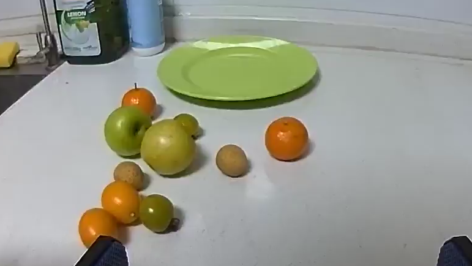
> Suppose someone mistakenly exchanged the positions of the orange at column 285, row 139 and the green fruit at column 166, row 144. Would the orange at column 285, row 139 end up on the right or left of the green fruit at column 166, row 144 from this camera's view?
left
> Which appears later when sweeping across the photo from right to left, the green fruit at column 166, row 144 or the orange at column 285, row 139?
the green fruit
